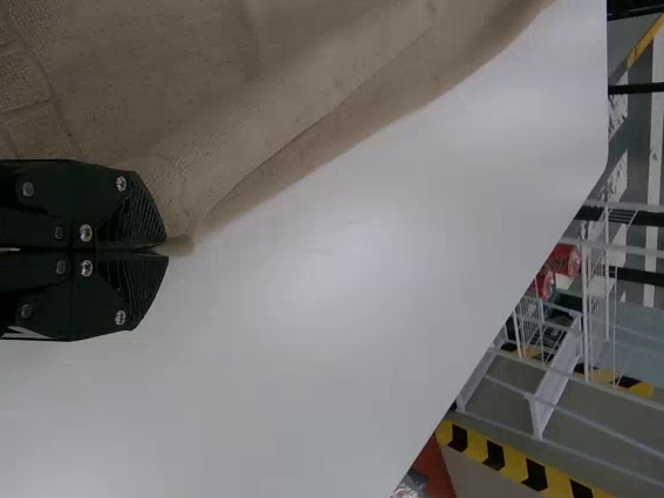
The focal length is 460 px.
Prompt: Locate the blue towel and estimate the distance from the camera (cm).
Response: Can't see any blue towel

